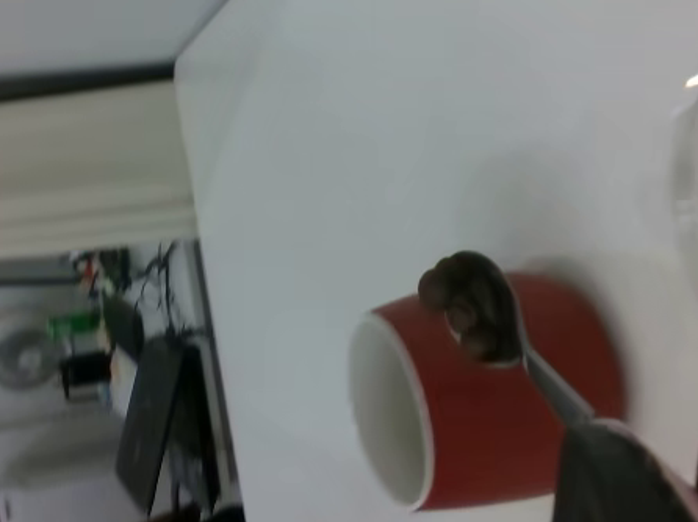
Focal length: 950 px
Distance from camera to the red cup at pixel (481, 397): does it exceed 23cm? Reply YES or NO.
YES.
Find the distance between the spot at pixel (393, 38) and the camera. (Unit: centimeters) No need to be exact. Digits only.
51
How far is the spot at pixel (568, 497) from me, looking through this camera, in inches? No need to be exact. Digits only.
5
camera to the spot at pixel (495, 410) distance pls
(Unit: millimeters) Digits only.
349
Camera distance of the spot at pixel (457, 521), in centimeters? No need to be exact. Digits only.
54
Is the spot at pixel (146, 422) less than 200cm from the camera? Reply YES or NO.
YES.
